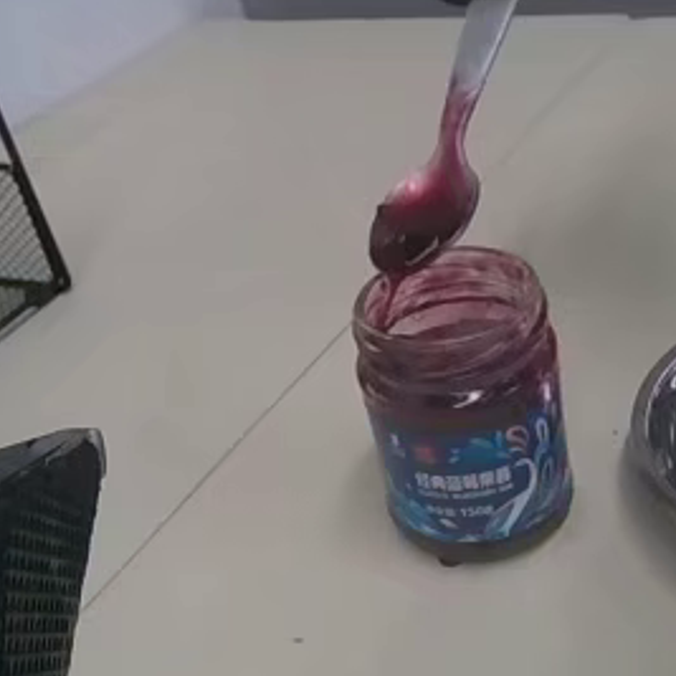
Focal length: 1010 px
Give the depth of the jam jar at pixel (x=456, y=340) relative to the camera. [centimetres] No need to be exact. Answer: Around 26 cm.
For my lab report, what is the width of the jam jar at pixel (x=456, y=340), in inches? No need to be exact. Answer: About 2 in.
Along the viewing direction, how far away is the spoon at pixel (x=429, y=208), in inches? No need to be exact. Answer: Estimated at 11 in.
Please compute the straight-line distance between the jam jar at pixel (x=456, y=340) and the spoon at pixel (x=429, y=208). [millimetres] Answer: I get 47 mm.
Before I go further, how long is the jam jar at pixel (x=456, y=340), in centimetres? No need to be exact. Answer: Maybe 8 cm.
